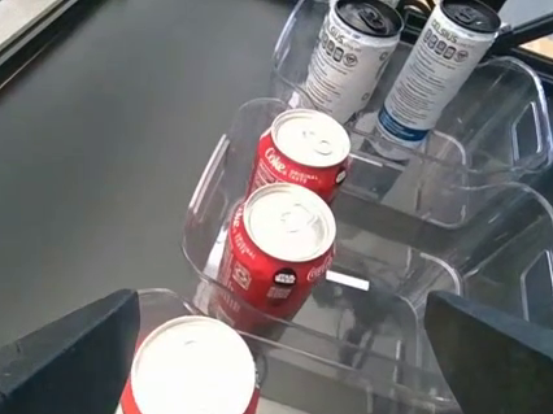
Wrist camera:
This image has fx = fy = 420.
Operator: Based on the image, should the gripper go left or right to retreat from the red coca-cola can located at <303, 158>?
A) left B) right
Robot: A)
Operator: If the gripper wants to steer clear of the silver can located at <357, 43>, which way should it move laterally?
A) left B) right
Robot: A)
